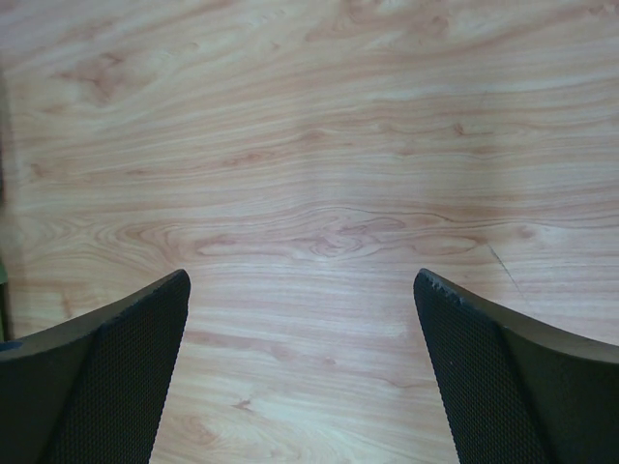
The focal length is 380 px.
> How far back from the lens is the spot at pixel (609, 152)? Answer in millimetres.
Roughly 226mm.
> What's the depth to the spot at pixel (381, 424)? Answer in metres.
Roughly 0.305m.
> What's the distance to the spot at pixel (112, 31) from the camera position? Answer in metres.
Roughly 0.402m.
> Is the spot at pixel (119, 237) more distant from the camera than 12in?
Yes.
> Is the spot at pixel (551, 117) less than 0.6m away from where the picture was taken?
Yes.
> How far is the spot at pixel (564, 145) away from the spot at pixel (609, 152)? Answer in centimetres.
Roughly 2.4cm.
